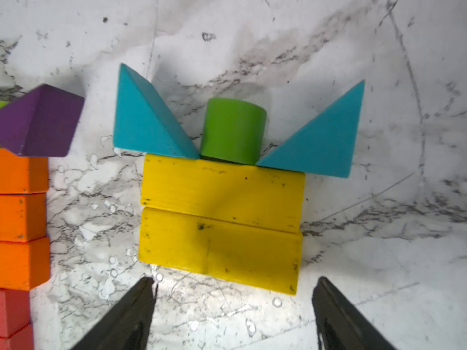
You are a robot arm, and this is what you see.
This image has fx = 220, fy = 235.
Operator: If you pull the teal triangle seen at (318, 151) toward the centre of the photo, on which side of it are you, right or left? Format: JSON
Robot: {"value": "left"}
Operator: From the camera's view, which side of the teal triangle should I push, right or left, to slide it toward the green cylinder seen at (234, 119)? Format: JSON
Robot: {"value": "right"}
